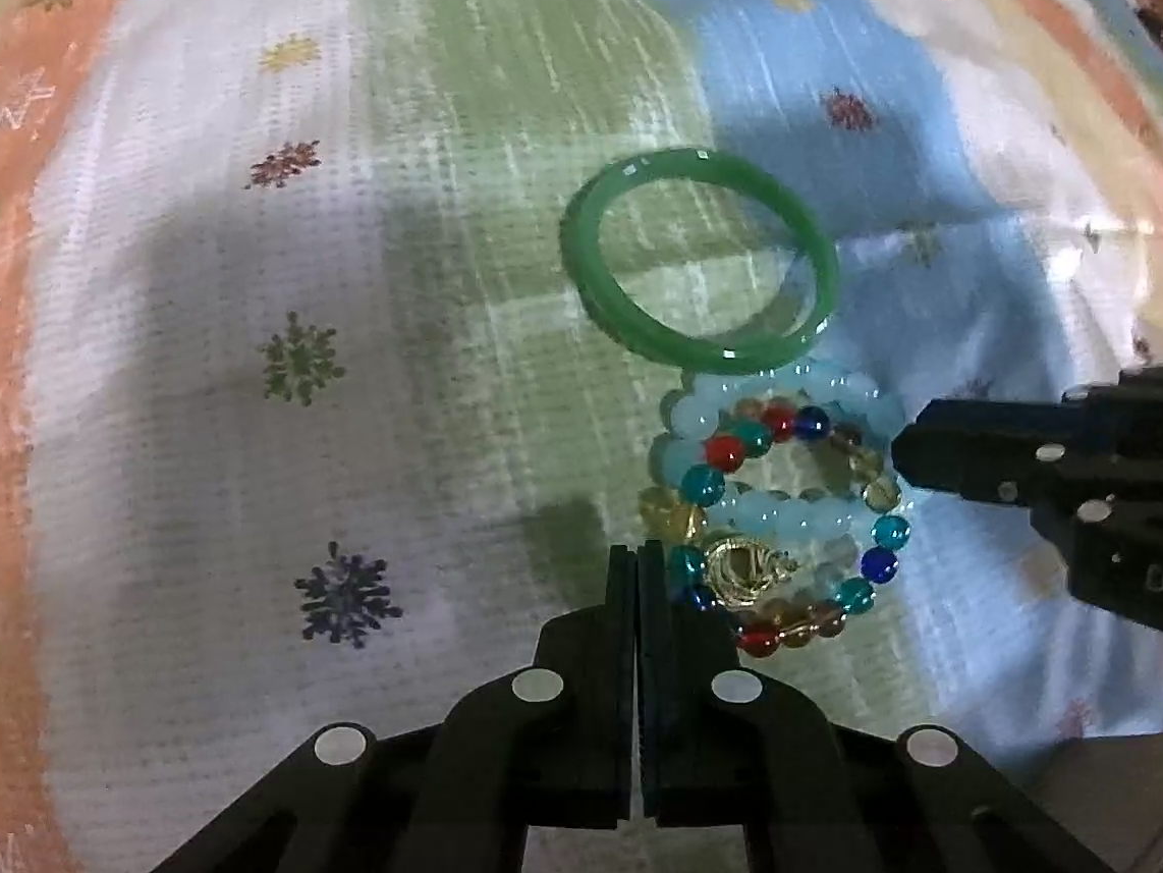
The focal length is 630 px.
Measured across, the gold charm seen at (742, 569) comes to 1.7 cm.
